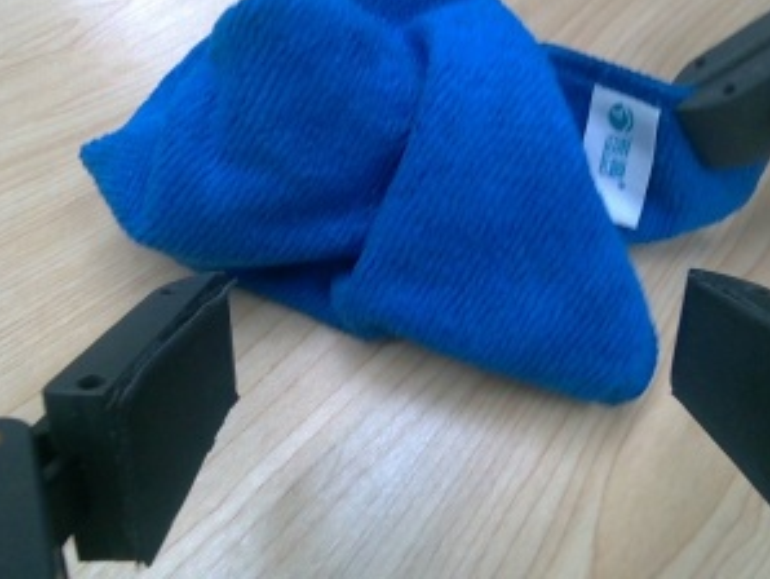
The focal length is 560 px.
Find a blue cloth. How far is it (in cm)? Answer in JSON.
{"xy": [344, 161], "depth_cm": 12.9}
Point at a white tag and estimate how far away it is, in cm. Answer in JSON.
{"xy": [624, 120], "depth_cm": 14.2}
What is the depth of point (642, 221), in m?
0.151
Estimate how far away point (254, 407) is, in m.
0.142
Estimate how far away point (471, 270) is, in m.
0.128
